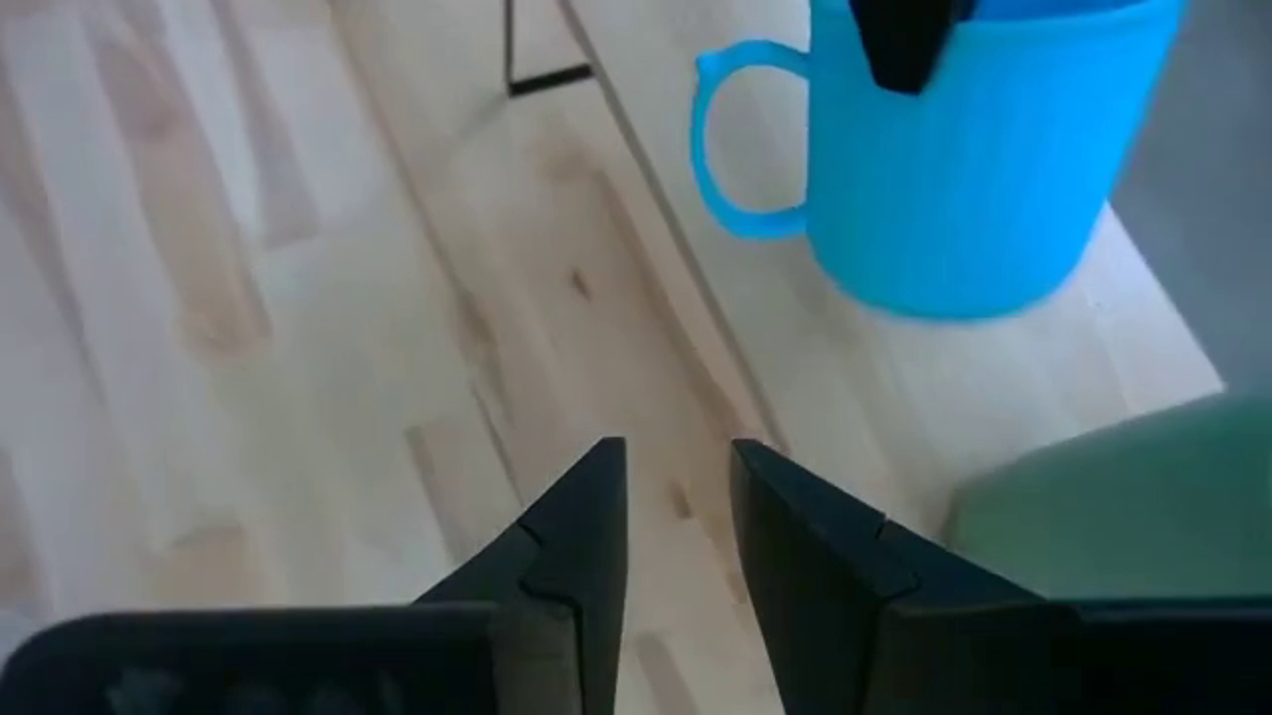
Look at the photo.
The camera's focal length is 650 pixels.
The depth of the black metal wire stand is 44.0 centimeters.
